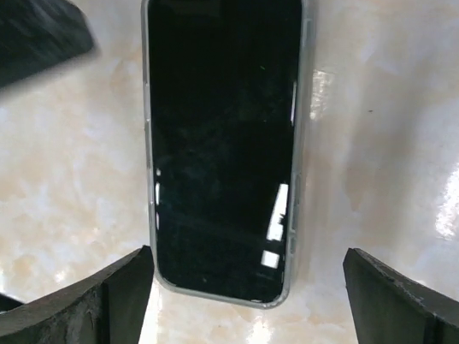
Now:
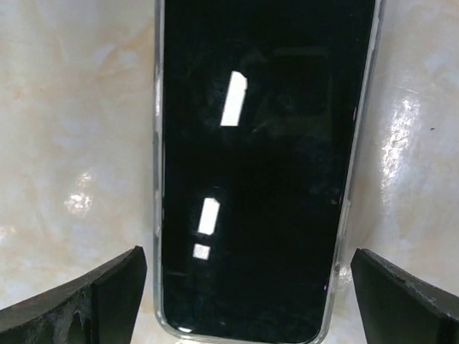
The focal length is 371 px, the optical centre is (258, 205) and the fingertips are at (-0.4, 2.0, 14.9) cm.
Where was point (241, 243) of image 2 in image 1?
[212, 210]
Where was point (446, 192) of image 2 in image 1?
[388, 168]
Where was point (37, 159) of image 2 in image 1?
[72, 147]
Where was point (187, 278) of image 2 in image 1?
[175, 240]
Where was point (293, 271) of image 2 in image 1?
[256, 235]
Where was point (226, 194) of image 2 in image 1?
[199, 170]
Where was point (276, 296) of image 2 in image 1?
[243, 256]
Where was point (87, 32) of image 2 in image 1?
[102, 49]
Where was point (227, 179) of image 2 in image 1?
[202, 159]
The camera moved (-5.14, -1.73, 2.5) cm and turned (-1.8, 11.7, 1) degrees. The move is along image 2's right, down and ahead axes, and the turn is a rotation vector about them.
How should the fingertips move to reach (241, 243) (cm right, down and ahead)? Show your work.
In image 1: (212, 210)
Lens distortion: small
Corrected for the turn = (212, 210) rotated by (1.8, -11.7, -1) degrees = (132, 200)
Parallax in x = 132 − 241 = -109 px
Pixels from centre = 132 − 258 = -126 px
Depth = (focal length × move right − pixels from centre × move ahead) / parallax = (371 × (-5.14) − (-126) × 2.5) / (-109) = (-1906.94 − (-315)) / (-109) = -1591.94 / (-109) = 14.6 cm
Right of the camera = (x − centre x) × depth / focal length = (241 − 258) × 14.6 / 371 = -0.7 cm
Down from the camera = (y − centre y) × depth / focal length = (243 − 205) × 14.6 / 371 = 1.5 cm
Offset = (right, down, depth) − fingertips = (-0.7, 1.5, 14.6) − (-0.4, 2.0, 14.9) = (-0.3, -0.5, -0.3) cm
Between the fingers? yes
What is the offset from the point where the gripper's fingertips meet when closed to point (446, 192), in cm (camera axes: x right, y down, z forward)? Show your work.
In image 1: (388, 168)
Lens distortion: small
Corrected for the turn = (388, 168) rotated by (1.8, -11.7, -1) degrees = (307, 157)
Parallax in x = 307 − 446 = -139 px
Pixels from centre = 307 − 258 = 49 px
Depth = (focal length × move right − pixels from centre × move ahead) / parallax = (371 × (-5.14) − 49 × 2.5) / (-139) = (-1906.94 − 122.5) / (-139) = -2029.44 / (-139) = 14.6 cm
Right of the camera = (x − centre x) × depth / focal length = (446 − 258) × 14.6 / 371 = 7.4 cm
Down from the camera = (y − centre y) × depth / focal length = (192 − 205) × 14.6 / 371 = -0.5 cm
Offset = (right, down, depth) − fingertips = (7.4, -0.5, 14.6) − (-0.4, 2.0, 14.9) = (7.8, -2.5, -0.3) cm
Between the fingers? no
